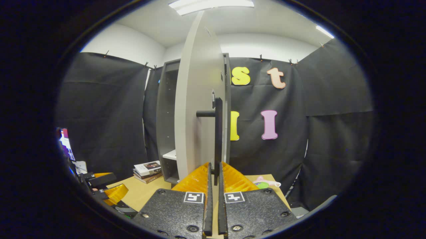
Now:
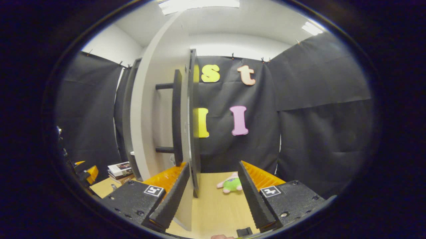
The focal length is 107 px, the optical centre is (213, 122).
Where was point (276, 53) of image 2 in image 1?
[304, 55]
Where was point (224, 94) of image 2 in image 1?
[255, 98]
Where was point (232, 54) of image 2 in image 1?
[260, 56]
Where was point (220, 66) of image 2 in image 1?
[250, 69]
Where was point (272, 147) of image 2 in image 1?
[298, 152]
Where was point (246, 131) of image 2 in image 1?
[275, 136]
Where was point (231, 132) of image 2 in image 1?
[261, 137]
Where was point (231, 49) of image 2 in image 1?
[258, 51]
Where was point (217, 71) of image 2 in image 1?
[247, 74]
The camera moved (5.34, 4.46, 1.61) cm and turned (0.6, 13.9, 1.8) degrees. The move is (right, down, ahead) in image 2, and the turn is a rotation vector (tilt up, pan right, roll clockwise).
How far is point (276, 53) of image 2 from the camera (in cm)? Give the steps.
In image 1: (304, 55)
Lens distortion: too large to triangulate
Depth ~ 104.6 cm
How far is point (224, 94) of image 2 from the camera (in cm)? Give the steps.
In image 1: (255, 98)
Lens distortion: too large to triangulate
Depth ~ 107.5 cm
